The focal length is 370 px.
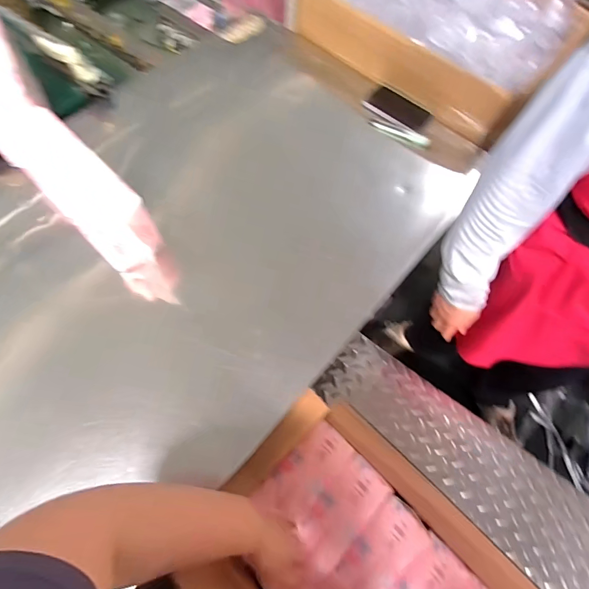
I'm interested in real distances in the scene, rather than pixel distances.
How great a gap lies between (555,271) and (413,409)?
0.453 m

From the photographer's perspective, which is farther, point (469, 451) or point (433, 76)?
point (469, 451)

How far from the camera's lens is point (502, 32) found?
0.751 meters

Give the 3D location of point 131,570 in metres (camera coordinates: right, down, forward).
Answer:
(-0.145, 0.246, 0.337)

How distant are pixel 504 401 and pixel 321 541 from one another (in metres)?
0.982

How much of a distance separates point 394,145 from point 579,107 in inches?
16.68

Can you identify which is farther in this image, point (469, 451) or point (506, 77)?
point (469, 451)

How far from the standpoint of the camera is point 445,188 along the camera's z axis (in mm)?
689

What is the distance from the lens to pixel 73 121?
0.798 m

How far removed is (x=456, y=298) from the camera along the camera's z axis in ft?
2.127

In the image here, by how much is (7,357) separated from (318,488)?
0.610m

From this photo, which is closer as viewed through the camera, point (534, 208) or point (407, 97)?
point (534, 208)

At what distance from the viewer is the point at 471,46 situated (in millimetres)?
747

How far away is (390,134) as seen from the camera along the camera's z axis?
0.776 meters

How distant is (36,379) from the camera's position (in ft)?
2.341

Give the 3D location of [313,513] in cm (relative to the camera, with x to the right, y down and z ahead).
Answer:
(3.3, 37.7, 64.3)

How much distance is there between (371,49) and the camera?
0.760 m

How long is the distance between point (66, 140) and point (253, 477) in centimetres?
59.0

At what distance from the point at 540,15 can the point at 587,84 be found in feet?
2.057

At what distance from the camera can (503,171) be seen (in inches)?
17.90

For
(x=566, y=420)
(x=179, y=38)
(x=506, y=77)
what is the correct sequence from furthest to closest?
(x=179, y=38) → (x=566, y=420) → (x=506, y=77)

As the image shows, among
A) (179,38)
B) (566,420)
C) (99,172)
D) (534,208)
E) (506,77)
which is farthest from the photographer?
(179,38)

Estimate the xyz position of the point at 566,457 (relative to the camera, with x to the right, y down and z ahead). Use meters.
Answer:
(1.015, 0.605, 1.368)
